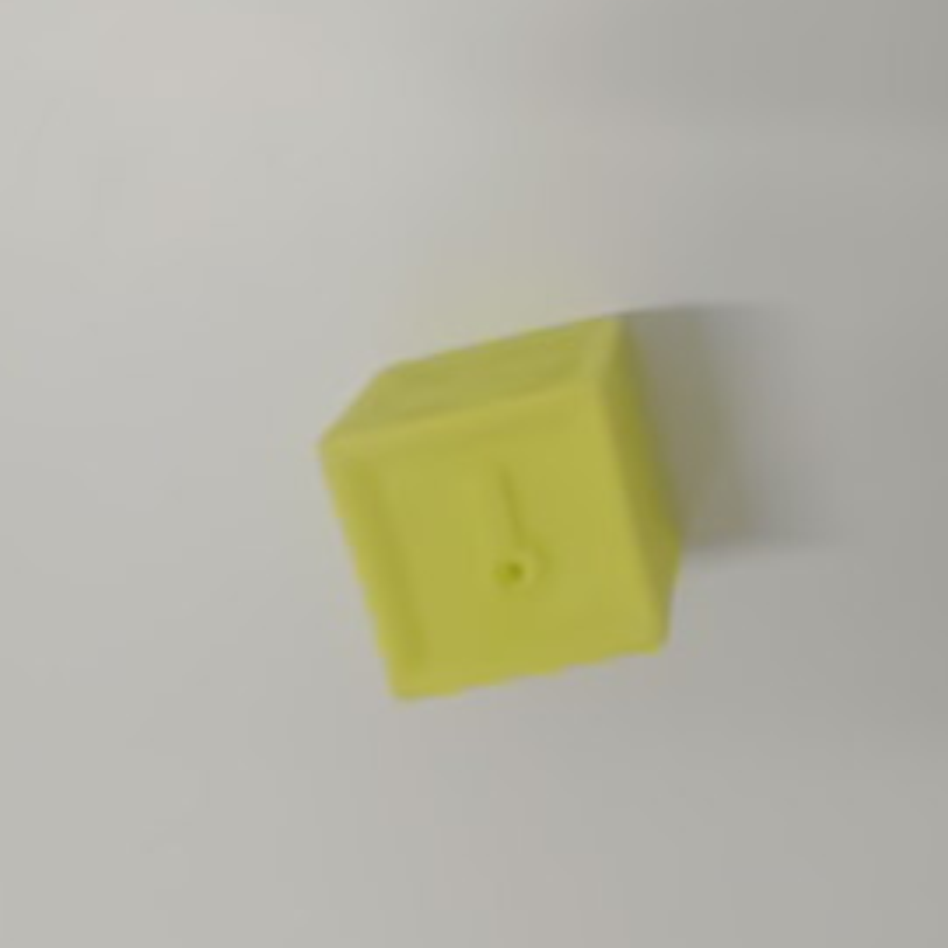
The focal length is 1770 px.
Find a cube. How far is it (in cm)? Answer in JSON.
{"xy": [498, 491], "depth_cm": 32.9}
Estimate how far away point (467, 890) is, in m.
0.41
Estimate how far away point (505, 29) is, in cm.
35.4
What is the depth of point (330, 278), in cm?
36.9
